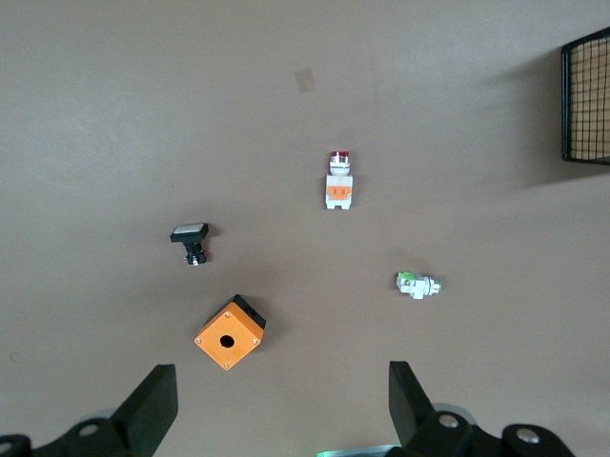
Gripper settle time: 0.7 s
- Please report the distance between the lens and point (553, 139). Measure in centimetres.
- 52.4 centimetres
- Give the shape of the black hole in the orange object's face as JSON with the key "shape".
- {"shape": "round"}
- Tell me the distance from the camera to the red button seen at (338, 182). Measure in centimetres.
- 52.6 centimetres
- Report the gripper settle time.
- The gripper settle time is 0.7 s.
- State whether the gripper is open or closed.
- The gripper is open.
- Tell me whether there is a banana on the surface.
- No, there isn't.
